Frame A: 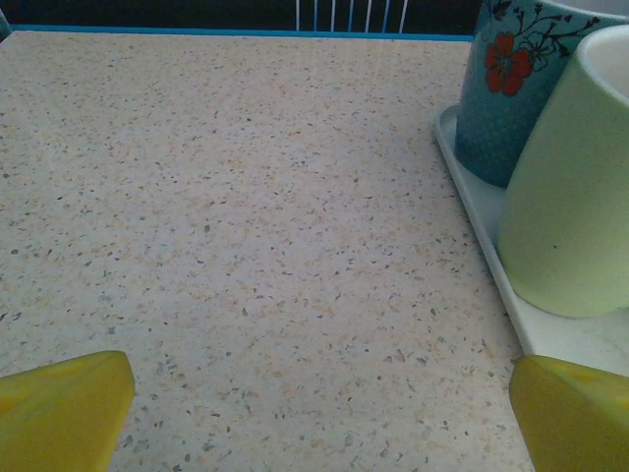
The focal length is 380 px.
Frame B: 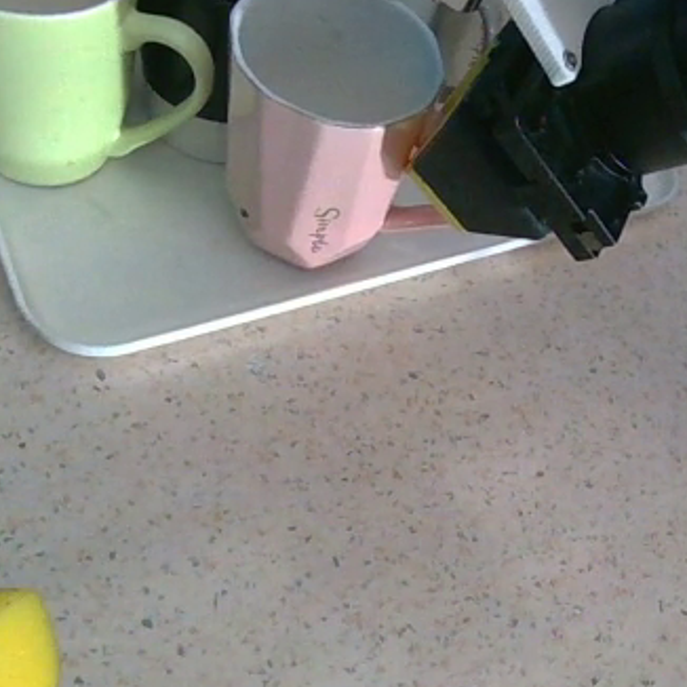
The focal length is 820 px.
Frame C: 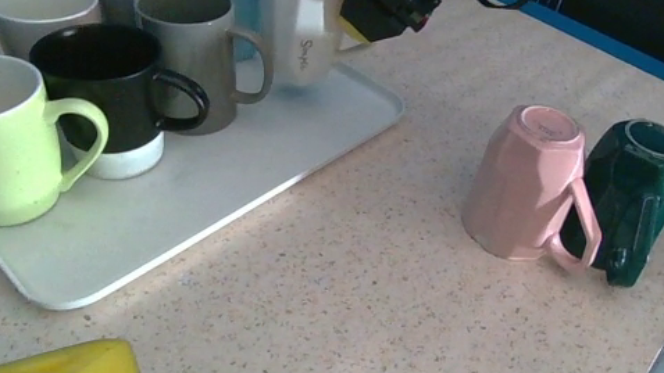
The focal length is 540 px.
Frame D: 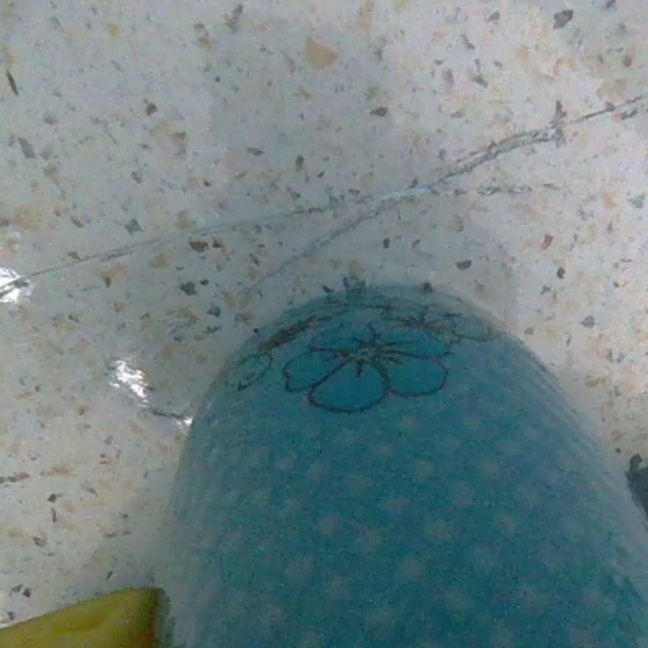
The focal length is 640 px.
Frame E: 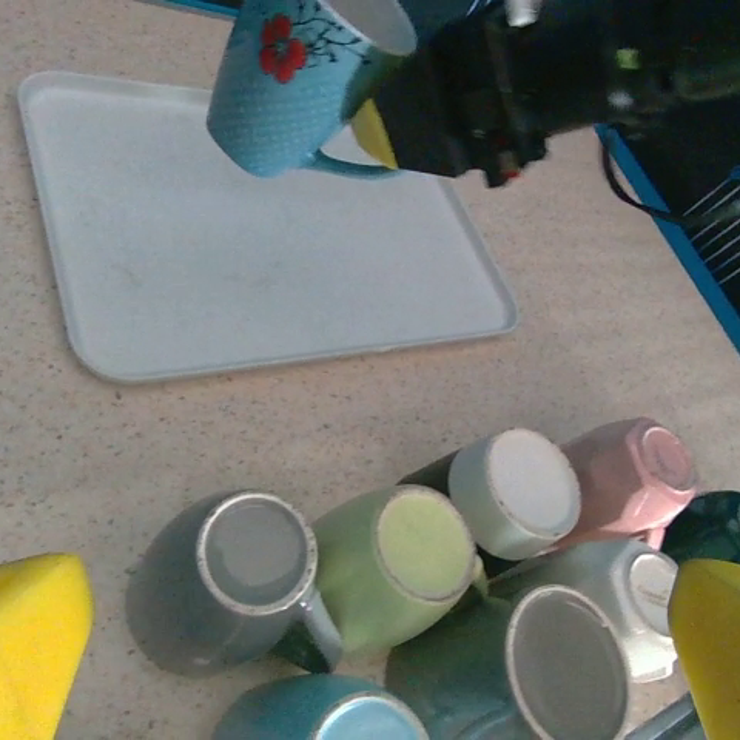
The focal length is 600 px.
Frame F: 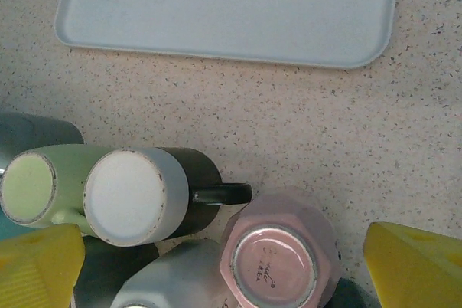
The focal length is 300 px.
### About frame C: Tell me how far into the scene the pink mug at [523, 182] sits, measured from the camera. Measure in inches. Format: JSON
{"estimate_in": 15.8}

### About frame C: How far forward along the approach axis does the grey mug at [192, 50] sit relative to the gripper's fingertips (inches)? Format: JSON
{"estimate_in": 14.5}

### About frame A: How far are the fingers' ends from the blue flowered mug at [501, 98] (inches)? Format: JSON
{"estimate_in": 6.8}

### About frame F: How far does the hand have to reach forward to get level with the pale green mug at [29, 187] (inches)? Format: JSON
{"estimate_in": 4.7}

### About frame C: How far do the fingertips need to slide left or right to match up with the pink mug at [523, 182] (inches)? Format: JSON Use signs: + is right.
{"right_in": 3.4}

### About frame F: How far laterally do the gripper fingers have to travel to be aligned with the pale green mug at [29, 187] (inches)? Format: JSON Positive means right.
{"right_in": -5.9}

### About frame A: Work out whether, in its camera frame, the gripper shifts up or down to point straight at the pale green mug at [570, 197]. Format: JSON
{"estimate": "up"}

